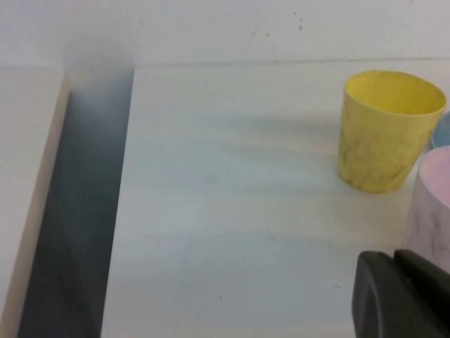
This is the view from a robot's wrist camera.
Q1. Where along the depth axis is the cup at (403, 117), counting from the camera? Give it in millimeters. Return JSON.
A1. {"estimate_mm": 319}

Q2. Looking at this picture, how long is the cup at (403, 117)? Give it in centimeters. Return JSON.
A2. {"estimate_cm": 10.5}

